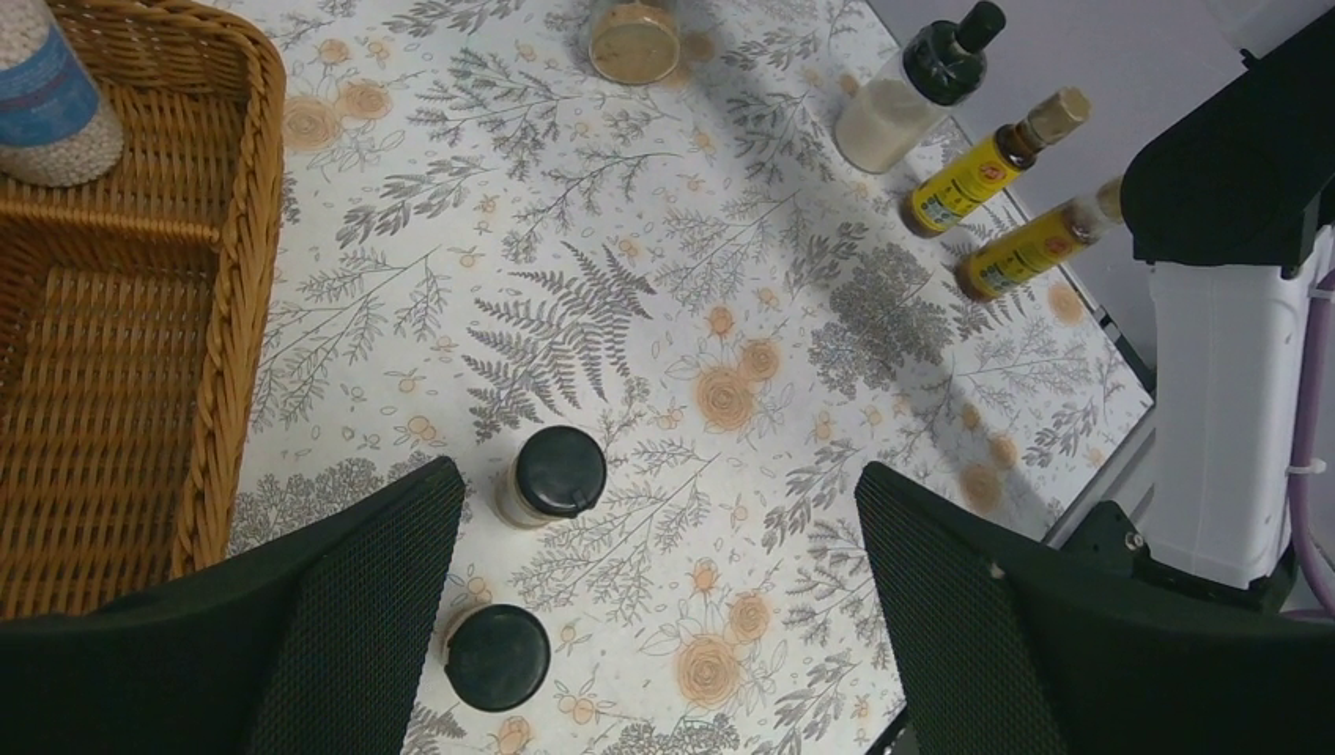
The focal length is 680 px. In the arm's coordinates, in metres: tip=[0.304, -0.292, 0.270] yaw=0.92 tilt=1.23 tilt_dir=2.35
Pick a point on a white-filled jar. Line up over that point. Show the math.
White-filled jar: at (62, 137)
Spot straight below the gripper: (495, 559)
Error right in the picture ≈ -0.223 m
Error up in the picture ≈ 0.181 m
Picture right, in the arm's axes = (cos(yaw), sin(yaw)) = (cos(0.92), sin(0.92)) = (0.606, 0.796)
Picture up, in the arm's axes = (-sin(yaw), cos(yaw)) = (-0.796, 0.606)
Move = error right × picture right + error up × picture up = -0.223 × (0.606, 0.796) + 0.181 × (-0.796, 0.606) = (-0.279, -0.068) m
Goal = tip + move = (0.304, -0.292) + (-0.279, -0.068) = (0.025, -0.360) m
Length of the move = √((-0.279)² + (-0.068)²) = 0.287 m
Lined up already (within 0.02 m)? 0.287 ≥ 0.02, so no
